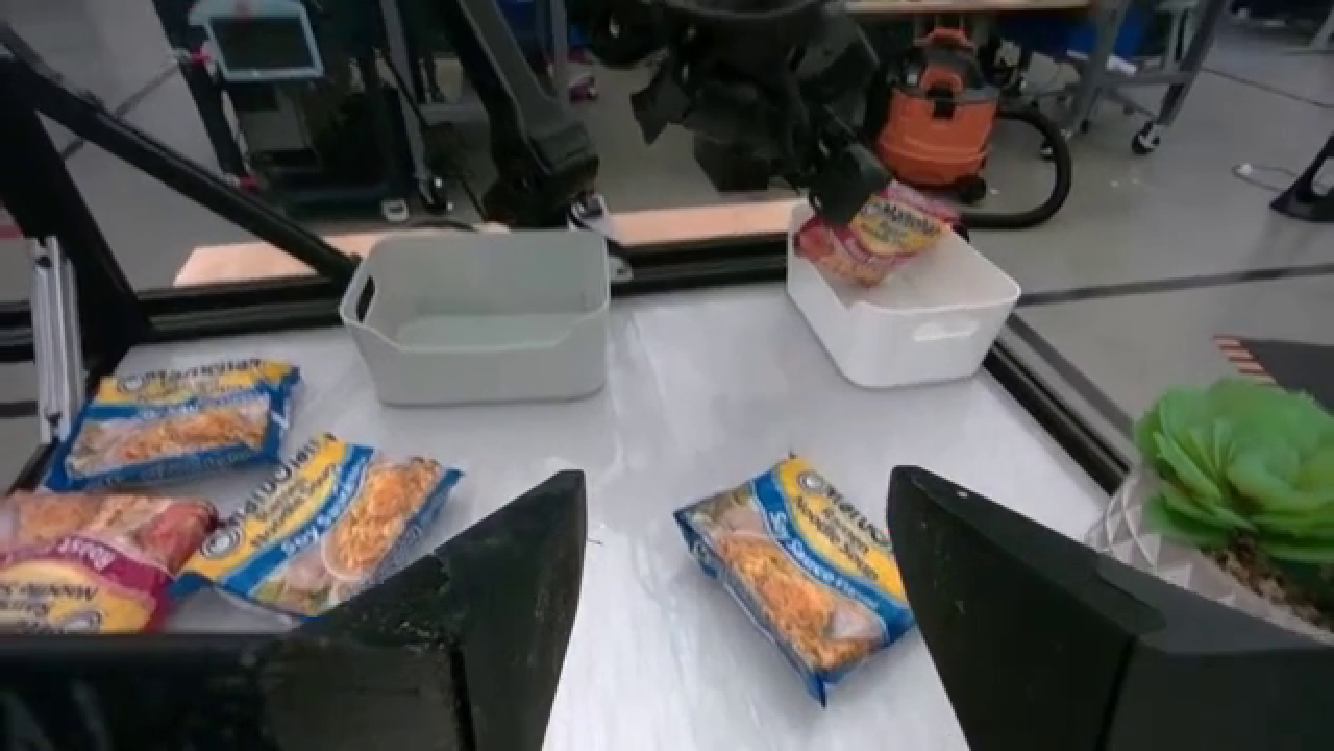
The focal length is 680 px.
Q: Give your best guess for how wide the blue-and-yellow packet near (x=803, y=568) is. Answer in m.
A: 0.120
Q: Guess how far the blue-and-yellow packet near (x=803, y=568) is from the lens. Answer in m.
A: 0.377
